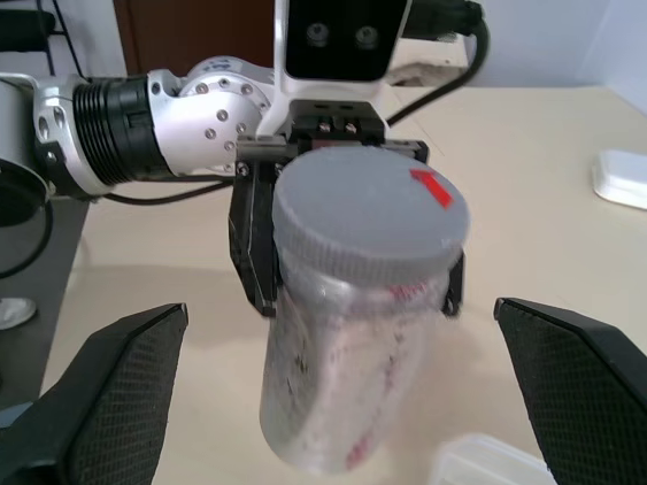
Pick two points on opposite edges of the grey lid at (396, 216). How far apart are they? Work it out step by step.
Real span ≈ 4.7 cm
Edge pixels: (272, 216), (468, 216)
Apparent span = 468 − 272 = 196 px
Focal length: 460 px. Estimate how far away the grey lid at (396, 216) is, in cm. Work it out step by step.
Distance from the camera = focal length × real span / apparent span = 460 × 4.7 / 196 = 11.0 cm
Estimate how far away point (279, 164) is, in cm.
15.9
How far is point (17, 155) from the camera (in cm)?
22.3
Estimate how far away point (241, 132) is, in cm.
23.4
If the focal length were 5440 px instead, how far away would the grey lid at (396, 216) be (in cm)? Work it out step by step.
Distance from the camera = focal length × real span / apparent span = 5440 × 4.7 / 196 = 130.4 cm
